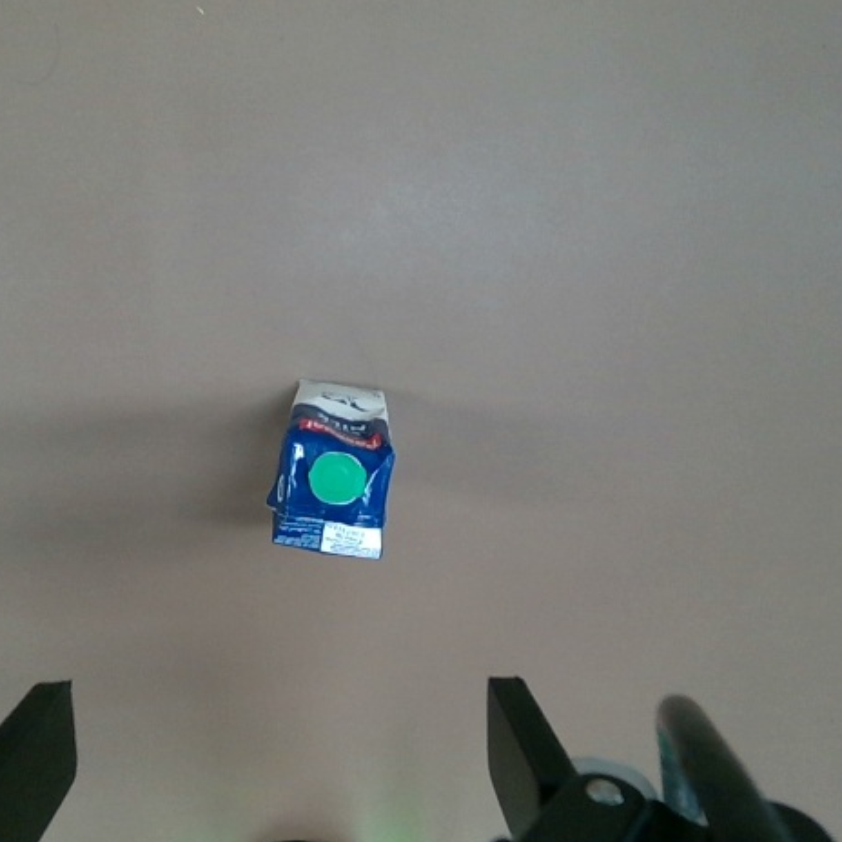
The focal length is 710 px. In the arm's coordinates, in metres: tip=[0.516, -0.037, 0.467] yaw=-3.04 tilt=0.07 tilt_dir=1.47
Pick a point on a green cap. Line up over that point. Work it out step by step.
Green cap: pixel (336, 478)
Going straight down, the gripper lands at: (311, 450)
Error right in the image ≈ 0.016 m
Error up in the image ≈ -0.015 m
Image right, in the arm's axes = (cos(yaw), sin(yaw)) = (cos(-3.04), sin(-3.04)) = (-0.995, -0.101)
Image up, in the arm's axes = (-sin(yaw), cos(yaw)) = (0.101, -0.995)
Move = error right × image right + error up × image up = 0.016 × (-0.995, -0.101) + (-0.015) × (0.101, -0.995) = (-0.017, 0.013) m
Goal = tip + move = (0.516, -0.037) + (-0.017, 0.013) = (0.499, -0.024) m
Distance to move = √((-0.017)² + 0.013²) = 0.021 m
Lined up before the move (within 0.02 m)? 0.021 ≥ 0.02, so no
